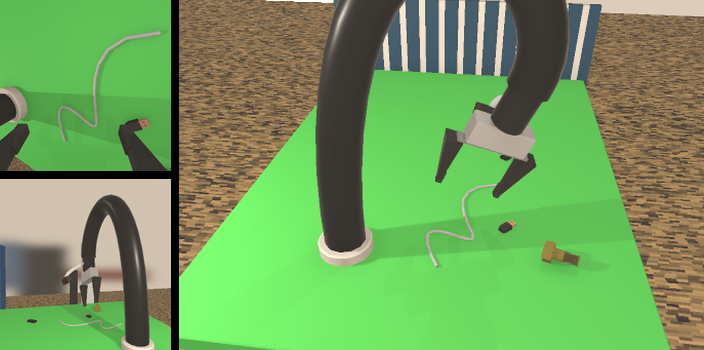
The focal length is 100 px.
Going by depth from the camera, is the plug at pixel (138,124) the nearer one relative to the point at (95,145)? Yes.
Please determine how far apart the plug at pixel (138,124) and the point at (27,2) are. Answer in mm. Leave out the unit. 270
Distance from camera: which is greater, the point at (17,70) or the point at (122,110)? point at (17,70)
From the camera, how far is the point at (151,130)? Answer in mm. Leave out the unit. 161
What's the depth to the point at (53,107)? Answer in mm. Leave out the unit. 222
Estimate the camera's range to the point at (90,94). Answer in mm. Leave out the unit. 182
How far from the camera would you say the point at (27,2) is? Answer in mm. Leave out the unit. 180
